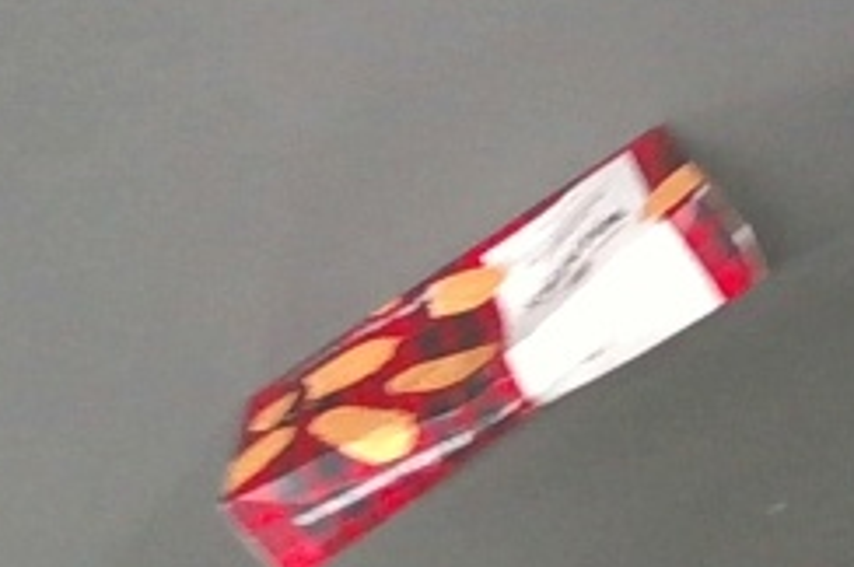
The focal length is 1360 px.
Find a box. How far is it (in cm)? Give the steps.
Pixel: (495, 355)
Endpoints: (231, 522), (724, 193)
Size in pixels = √((724 − 231)² + (522 − 193)²) = 593 px
Physical size ≈ 21.6 cm
Depth = focal length × physical size ÷ size in pixels = 1360 × 21.6 ÷ 593 = 49.5 cm
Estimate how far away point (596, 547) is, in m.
0.630
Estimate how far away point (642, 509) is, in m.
0.626
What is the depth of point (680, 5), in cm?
55.4
